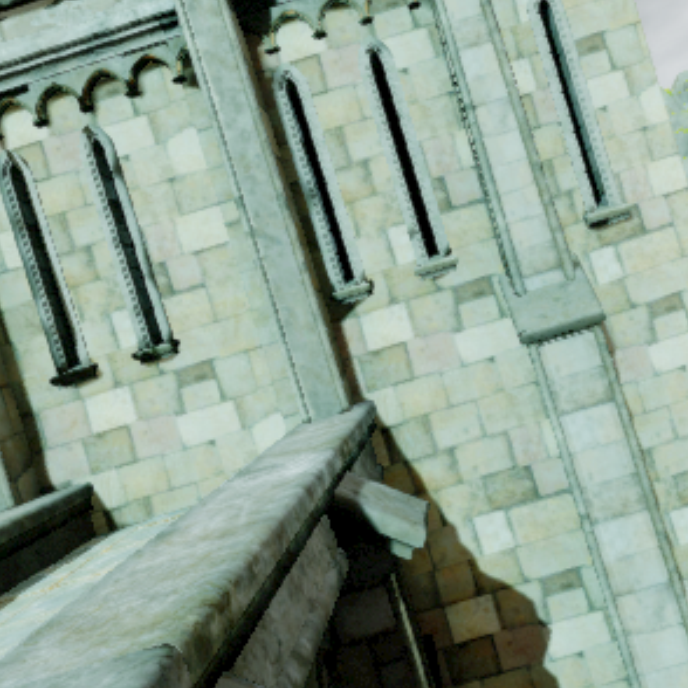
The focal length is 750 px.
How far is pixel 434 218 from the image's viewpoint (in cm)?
805

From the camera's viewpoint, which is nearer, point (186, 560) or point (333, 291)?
point (186, 560)

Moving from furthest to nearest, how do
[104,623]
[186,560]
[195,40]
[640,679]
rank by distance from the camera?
[195,40] → [640,679] → [186,560] → [104,623]

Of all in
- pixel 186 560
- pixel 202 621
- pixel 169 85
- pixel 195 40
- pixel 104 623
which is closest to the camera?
pixel 202 621

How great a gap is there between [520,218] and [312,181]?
231 centimetres

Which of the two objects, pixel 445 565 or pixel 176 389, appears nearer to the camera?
pixel 445 565

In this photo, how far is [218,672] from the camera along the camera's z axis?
8.90 feet

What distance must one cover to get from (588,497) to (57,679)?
599 cm

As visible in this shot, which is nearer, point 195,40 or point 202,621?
point 202,621

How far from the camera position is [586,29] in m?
7.73

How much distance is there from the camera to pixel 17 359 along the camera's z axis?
882cm

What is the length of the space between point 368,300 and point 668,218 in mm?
3367

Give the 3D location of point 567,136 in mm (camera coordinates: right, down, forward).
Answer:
(2425, -2232, 7787)

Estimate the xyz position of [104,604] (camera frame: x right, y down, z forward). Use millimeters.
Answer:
(-918, 1019, 3086)

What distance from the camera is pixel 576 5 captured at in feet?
25.4

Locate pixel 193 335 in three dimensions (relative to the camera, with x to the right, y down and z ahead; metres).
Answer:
(-1.62, -0.10, 8.53)

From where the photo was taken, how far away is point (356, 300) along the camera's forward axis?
824 centimetres

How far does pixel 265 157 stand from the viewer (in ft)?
25.3

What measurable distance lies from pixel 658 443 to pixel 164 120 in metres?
6.40

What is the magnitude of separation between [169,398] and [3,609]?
108 inches

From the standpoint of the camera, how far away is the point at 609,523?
23.9ft

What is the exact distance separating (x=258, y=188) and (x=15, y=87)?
10.0ft

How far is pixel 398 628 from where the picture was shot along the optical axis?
17.4 feet
